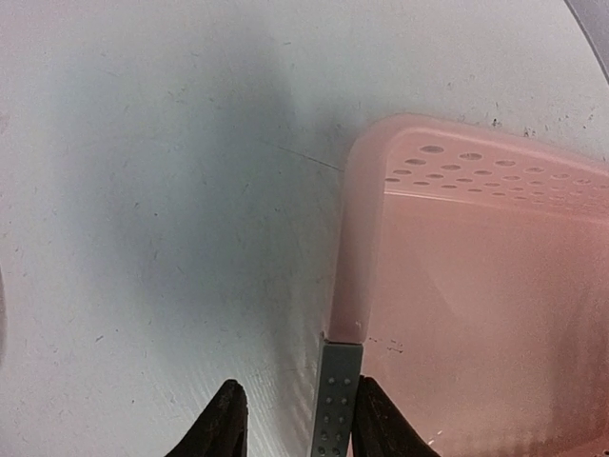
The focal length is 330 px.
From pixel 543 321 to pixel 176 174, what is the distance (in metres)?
0.24

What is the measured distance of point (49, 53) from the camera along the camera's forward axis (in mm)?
169

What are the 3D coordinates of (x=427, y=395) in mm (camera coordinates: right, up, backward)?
(76, -97, -164)

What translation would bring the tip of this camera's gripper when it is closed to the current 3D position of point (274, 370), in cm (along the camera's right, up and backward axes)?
(-1.3, -2.5, -7.1)

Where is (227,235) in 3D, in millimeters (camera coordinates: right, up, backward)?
(-36, -3, -167)

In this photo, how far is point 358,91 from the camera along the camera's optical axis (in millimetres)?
169

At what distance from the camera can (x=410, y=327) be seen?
16.5 cm

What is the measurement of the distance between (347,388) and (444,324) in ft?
0.36

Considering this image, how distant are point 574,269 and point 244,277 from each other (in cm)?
21.6

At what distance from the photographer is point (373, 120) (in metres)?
0.17

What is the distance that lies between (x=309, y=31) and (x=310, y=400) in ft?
0.69

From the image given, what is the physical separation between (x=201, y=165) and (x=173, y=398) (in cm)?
13.5

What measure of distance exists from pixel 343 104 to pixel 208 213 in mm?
94

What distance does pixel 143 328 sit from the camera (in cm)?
16.5

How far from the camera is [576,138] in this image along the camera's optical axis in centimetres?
17.0

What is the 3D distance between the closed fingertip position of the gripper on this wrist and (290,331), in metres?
0.07

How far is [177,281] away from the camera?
6.53 inches

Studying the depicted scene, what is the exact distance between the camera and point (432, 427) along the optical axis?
0.538ft

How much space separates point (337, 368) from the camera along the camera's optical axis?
81 mm

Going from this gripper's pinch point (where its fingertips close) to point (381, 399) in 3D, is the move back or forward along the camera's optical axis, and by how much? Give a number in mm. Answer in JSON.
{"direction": "back", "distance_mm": 17}

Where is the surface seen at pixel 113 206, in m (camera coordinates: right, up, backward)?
(-0.106, 0.013, -0.167)

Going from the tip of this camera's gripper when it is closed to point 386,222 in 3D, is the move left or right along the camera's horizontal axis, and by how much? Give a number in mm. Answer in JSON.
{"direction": "right", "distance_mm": 46}
